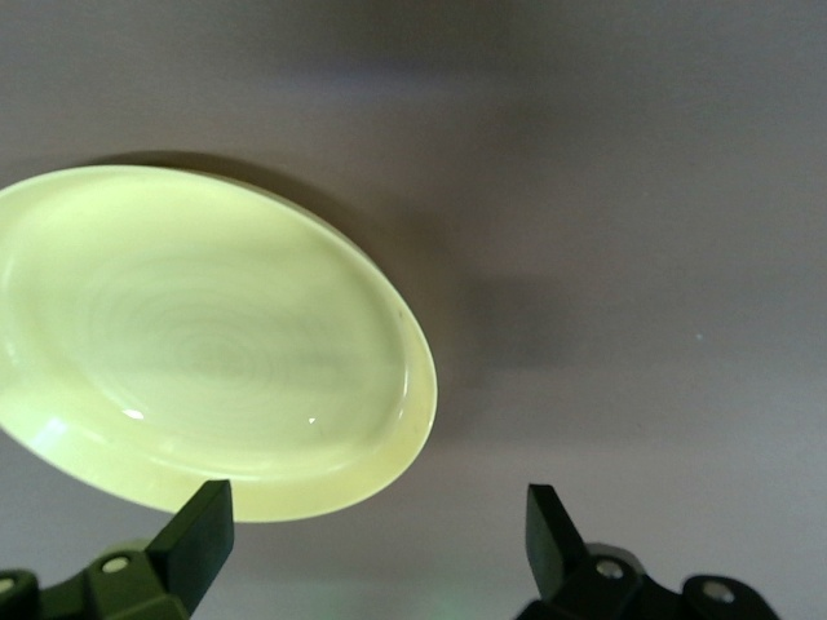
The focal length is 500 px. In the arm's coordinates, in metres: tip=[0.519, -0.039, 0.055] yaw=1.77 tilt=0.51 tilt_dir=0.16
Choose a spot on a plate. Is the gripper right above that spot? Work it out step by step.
Plate: pixel (207, 342)
Going straight down, the gripper lands at: (391, 378)
Error right in the image ~ -0.074 m
Error up in the image ~ 0.016 m
Image right, in the arm's axes = (cos(yaw), sin(yaw)) = (cos(1.77), sin(1.77)) = (-0.198, 0.980)
Image up, in the arm's axes = (-sin(yaw), cos(yaw)) = (-0.980, -0.198)
Move = error right * image right + error up * image up = -0.074 * (-0.198, 0.980) + 0.016 * (-0.980, -0.198) = (-0.001, -0.076) m
New position = tip + move = (0.519, -0.039) + (-0.001, -0.076) = (0.518, -0.115) m
Distance to move = sqrt((-0.001)**2 + (-0.076)**2) = 0.076 m
Lined up (within 0.02 m)? 0.076 >= 0.02, so no
